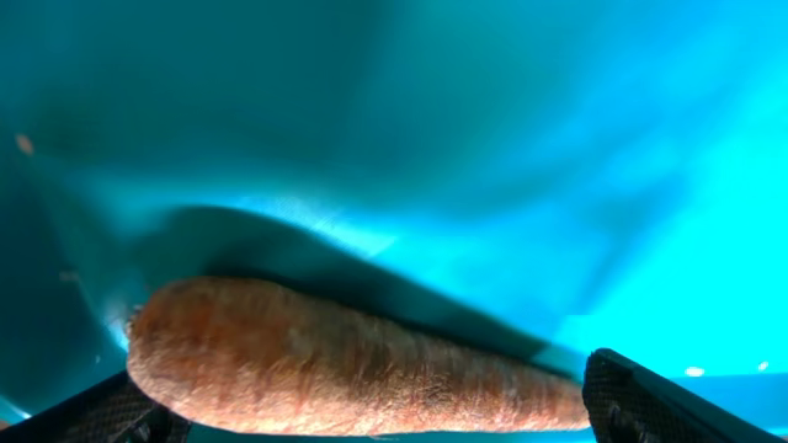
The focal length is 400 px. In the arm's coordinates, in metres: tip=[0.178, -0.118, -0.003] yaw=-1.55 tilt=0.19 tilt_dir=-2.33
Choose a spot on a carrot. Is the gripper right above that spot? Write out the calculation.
Carrot: pixel (264, 361)
Where the gripper would land: (391, 364)
Gap right in the picture ≈ -0.023 m
Gap up in the picture ≈ 0.025 m
Picture right, in the arm's axes = (cos(yaw), sin(yaw)) = (cos(-1.55), sin(-1.55)) = (0.021, -1.000)
Picture up, in the arm's axes = (-sin(yaw), cos(yaw)) = (1.000, 0.021)
Move = gap right × picture right + gap up × picture up = -0.023 × (0.021, -1.000) + 0.025 × (1.000, 0.021) = (0.025, 0.024) m
New position = tip + move = (0.178, -0.118) + (0.025, 0.024) = (0.203, -0.094) m
Length of the move = √(0.025² + 0.024²) = 0.035 m
Lined up (within 0.02 m)? 0.035 ≥ 0.02, so no
